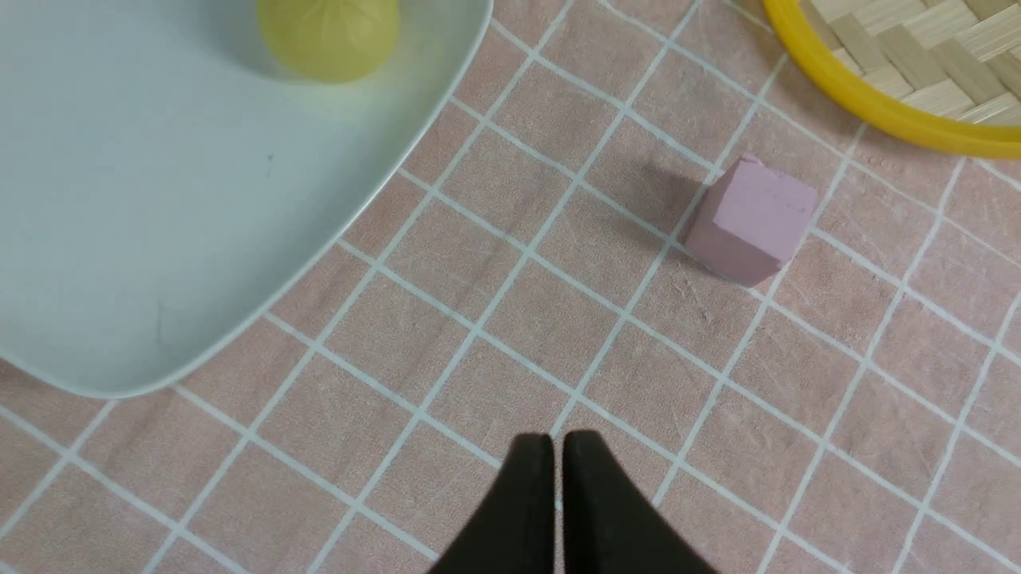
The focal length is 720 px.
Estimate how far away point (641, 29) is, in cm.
34.2
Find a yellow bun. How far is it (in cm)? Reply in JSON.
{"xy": [327, 36], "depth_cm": 27.8}
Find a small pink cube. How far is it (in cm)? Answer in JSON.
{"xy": [749, 220], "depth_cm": 28.5}
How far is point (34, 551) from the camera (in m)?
0.261
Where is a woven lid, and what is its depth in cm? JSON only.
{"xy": [909, 88], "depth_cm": 33.9}
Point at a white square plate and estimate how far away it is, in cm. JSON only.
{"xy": [160, 207], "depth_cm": 29.1}
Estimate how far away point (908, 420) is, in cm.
30.8
